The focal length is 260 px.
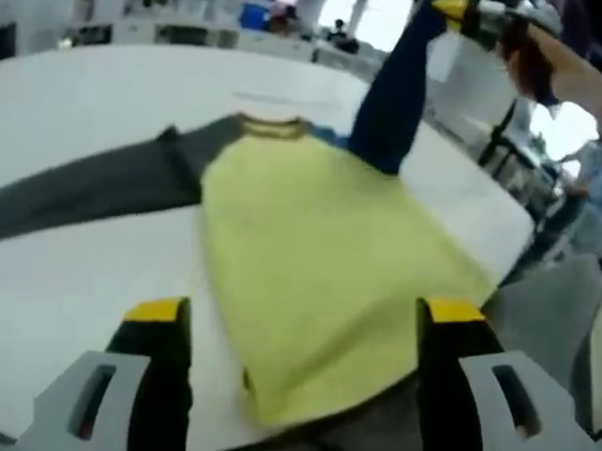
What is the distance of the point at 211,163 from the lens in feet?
1.009

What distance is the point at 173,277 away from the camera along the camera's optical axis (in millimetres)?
199

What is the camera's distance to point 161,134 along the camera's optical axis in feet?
1.025

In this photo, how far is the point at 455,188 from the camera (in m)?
0.516

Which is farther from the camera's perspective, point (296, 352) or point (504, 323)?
point (504, 323)

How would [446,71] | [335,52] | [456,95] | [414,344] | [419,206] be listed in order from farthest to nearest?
[456,95], [446,71], [335,52], [419,206], [414,344]

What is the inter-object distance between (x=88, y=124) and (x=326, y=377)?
459 mm

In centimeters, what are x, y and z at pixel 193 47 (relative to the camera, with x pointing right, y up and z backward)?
(-43.2, 68.3, -79.7)

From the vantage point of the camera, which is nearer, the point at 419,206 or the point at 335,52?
the point at 419,206

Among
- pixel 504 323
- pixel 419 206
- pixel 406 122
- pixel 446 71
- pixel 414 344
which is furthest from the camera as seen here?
pixel 446 71

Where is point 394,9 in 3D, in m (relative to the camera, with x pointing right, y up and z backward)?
(2.067, 4.569, -3.966)

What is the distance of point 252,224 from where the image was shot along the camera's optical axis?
0.856 ft

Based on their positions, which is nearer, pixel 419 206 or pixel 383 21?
pixel 419 206

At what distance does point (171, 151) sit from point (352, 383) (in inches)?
13.00

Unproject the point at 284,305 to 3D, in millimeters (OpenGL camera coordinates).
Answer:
(-13, -65, -205)

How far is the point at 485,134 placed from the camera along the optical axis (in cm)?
187.1

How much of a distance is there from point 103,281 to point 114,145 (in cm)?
21.3

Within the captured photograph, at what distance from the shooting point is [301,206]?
304mm

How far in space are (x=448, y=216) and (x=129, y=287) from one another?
466mm

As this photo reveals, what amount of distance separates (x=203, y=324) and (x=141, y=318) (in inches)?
3.90

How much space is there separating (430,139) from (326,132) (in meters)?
0.480

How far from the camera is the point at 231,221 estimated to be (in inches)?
9.86

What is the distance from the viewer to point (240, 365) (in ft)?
0.549
